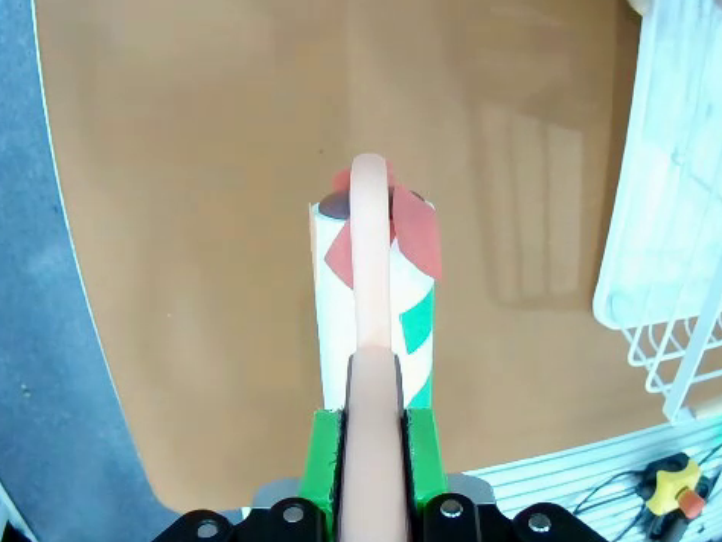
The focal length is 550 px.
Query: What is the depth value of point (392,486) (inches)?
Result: Roughly 4 inches from the viewpoint.
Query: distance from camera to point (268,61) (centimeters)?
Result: About 35 centimeters.
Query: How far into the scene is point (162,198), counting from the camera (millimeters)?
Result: Close to 378 millimeters.
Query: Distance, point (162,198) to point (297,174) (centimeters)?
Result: The distance is about 10 centimeters.
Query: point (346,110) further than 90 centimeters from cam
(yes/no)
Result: no
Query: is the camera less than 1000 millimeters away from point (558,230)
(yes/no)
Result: yes
